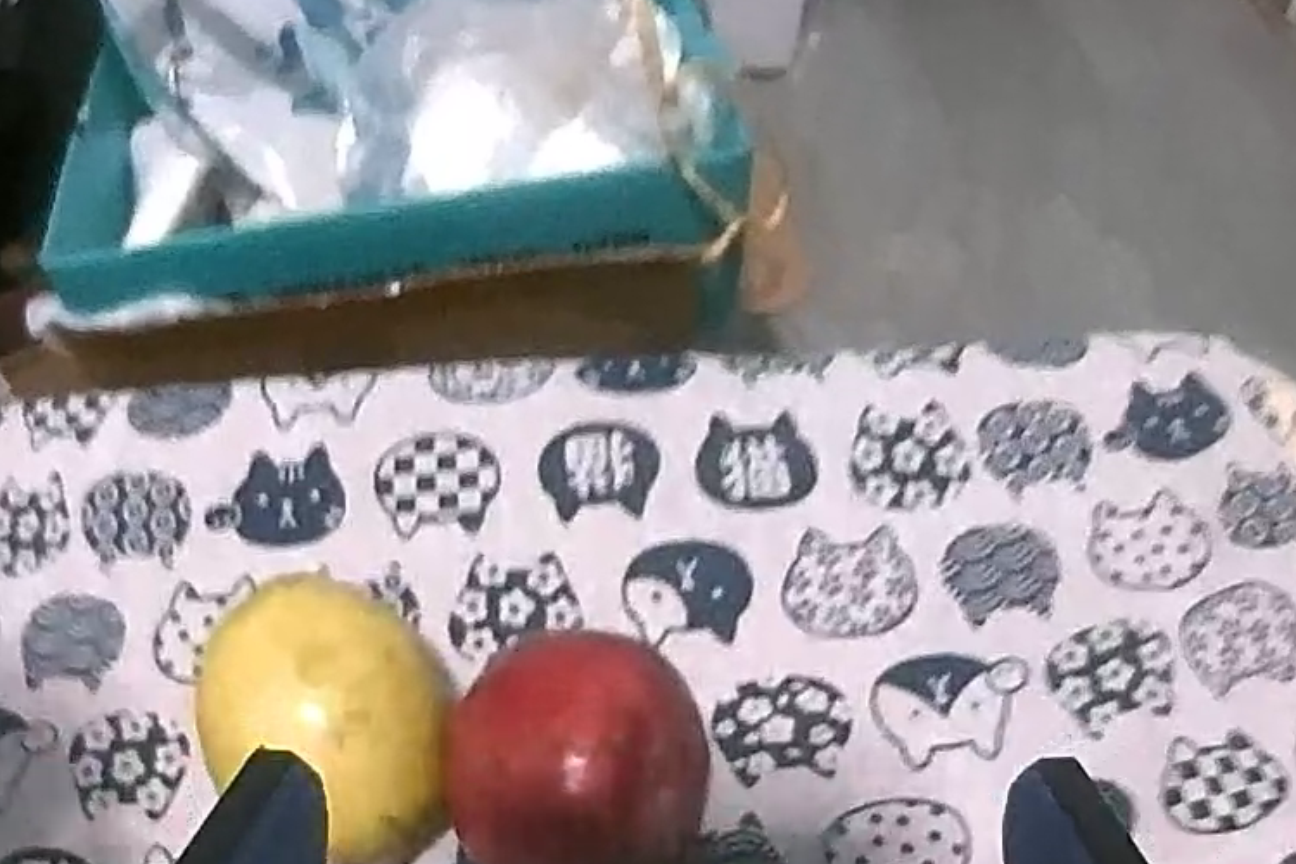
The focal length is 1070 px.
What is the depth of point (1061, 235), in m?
1.017
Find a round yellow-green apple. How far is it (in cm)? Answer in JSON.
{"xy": [325, 721], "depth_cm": 25.0}
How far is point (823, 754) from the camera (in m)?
0.307
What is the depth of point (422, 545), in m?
0.337
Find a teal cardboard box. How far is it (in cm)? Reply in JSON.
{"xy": [368, 246], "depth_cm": 47.2}
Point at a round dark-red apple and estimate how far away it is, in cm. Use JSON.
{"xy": [579, 773], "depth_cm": 24.1}
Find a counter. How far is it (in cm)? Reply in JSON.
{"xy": [1232, 591], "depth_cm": 31.1}
